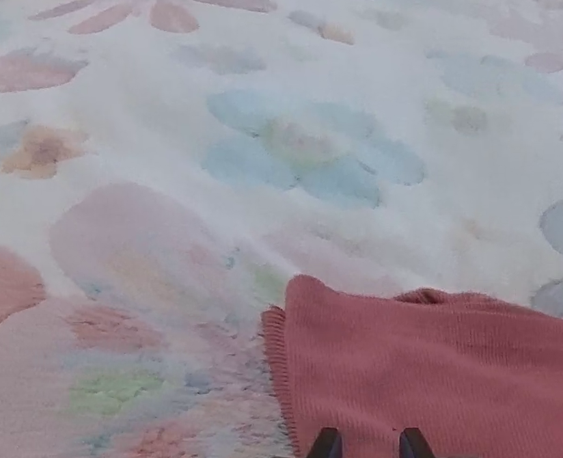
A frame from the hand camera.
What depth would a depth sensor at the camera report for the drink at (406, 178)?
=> not in frame
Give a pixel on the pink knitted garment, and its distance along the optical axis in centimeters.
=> (540, 381), 18.7 cm
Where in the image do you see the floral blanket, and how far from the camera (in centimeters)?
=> (300, 88), 41.7 cm
